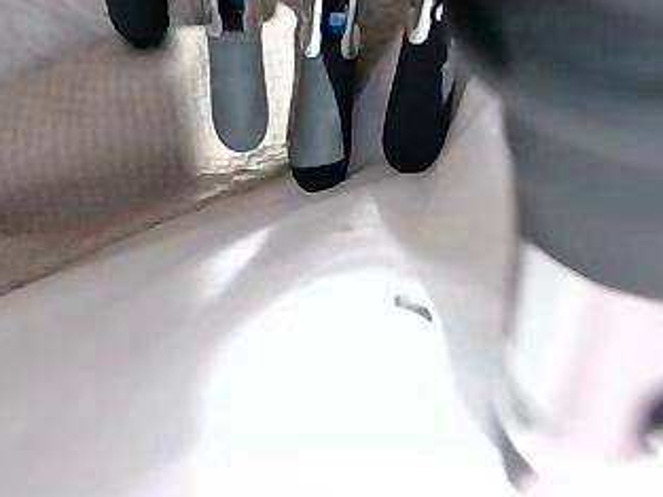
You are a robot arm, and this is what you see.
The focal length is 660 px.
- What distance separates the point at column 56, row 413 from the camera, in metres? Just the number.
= 0.153
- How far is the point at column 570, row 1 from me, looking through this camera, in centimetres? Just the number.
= 6.3
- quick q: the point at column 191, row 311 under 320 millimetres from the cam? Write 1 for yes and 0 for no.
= 1
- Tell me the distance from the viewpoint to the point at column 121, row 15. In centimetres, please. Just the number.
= 15.1
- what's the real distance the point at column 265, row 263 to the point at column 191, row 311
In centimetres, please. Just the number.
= 2.1
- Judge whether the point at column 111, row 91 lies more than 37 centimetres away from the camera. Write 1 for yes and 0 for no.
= 0
